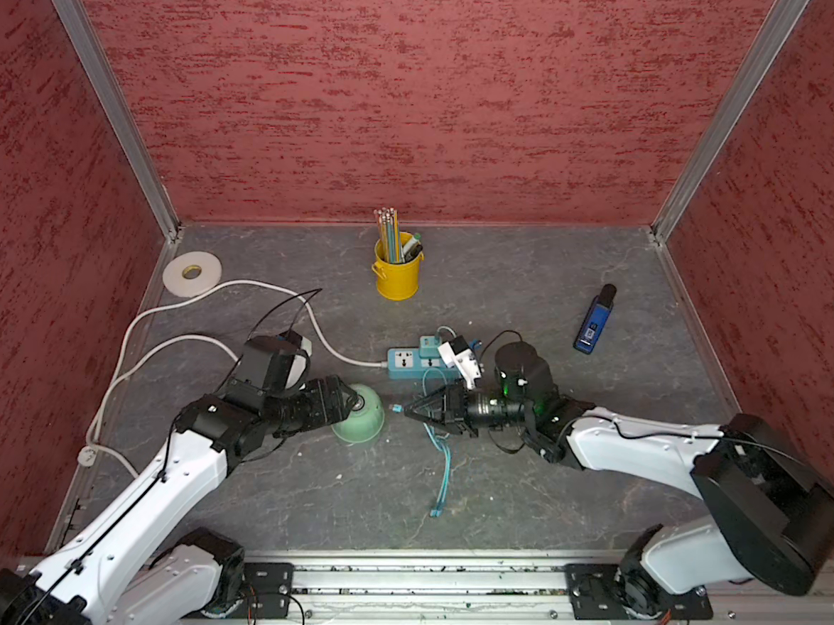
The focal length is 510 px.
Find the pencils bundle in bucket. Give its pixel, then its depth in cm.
(390, 254), 104.2 cm
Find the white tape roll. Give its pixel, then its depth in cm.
(185, 279), 112.5 cm
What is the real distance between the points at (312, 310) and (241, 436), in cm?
50.9
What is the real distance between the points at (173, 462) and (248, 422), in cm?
8.6
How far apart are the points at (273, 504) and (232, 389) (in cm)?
31.1
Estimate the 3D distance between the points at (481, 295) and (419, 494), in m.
0.438
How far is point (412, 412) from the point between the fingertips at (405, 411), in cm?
1.5
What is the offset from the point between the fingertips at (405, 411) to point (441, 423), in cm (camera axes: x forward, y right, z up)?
-4.8, 5.2, -0.5
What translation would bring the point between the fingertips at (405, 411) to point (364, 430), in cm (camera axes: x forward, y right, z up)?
1.9, -6.5, -3.4
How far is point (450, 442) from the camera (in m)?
0.905
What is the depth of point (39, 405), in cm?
81.5
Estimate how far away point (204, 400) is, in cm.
59.3
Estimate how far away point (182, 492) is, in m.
0.502
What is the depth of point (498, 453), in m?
0.890
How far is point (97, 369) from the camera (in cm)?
97.6
